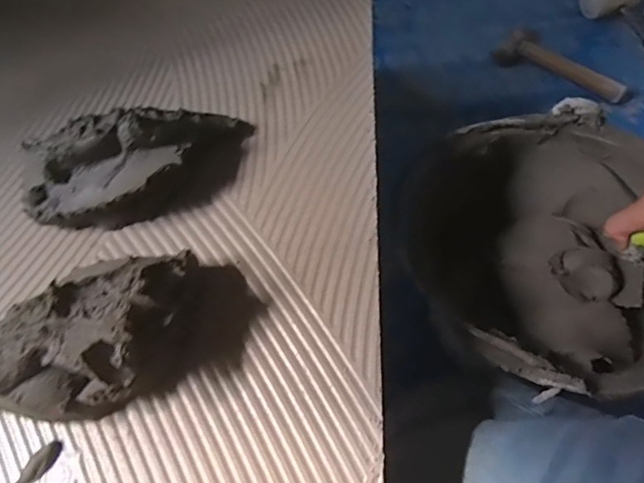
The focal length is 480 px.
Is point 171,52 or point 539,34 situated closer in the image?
point 171,52

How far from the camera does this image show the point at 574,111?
0.543m

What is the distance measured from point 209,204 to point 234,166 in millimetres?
44

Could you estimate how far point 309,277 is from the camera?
37.9cm

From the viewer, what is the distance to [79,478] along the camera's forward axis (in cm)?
32.7

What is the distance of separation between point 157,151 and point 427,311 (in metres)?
0.295

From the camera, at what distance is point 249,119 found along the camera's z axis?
0.458 m

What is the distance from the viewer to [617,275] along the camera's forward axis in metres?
0.492

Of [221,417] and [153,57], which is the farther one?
[153,57]

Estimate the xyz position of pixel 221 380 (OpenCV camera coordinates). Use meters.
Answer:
(-0.073, 0.100, 0.350)

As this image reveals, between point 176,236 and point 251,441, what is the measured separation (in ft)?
0.582

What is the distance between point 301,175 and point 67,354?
0.747 ft

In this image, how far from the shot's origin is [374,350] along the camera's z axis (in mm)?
350

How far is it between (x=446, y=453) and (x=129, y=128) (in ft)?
1.314

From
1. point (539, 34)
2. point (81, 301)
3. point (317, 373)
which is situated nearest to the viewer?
point (81, 301)

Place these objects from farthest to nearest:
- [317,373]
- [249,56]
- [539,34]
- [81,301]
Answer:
[539,34] → [249,56] → [317,373] → [81,301]

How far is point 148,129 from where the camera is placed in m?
0.380

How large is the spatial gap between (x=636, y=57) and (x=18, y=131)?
1014mm

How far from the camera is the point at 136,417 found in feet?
1.122

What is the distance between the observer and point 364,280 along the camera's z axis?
1.229 feet

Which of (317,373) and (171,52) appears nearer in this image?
(317,373)

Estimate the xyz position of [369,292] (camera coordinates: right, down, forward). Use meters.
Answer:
(0.037, 0.039, 0.370)

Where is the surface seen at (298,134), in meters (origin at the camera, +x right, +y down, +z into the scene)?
(-0.022, -0.100, 0.447)
